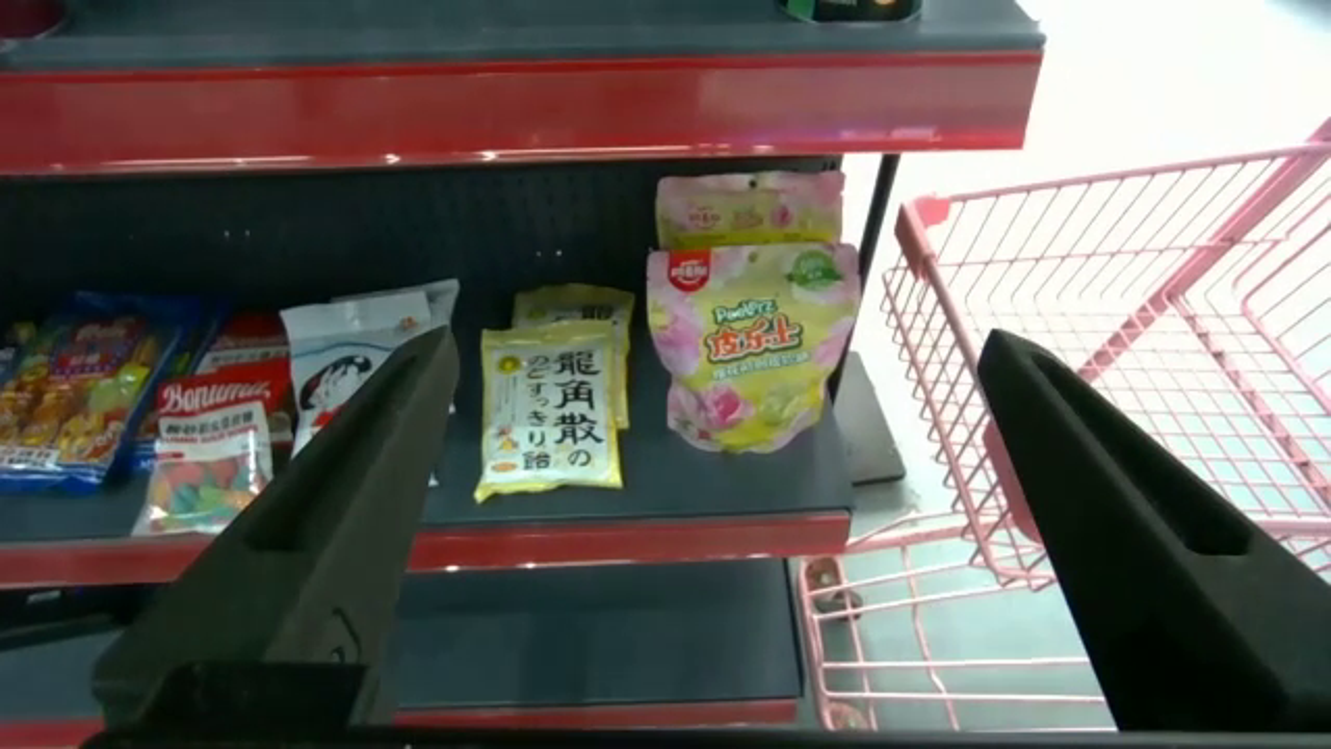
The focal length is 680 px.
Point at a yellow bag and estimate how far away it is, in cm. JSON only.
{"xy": [547, 435], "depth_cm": 62.5}
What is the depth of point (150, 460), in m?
0.633
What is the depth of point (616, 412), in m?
0.661
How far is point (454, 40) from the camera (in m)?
0.271
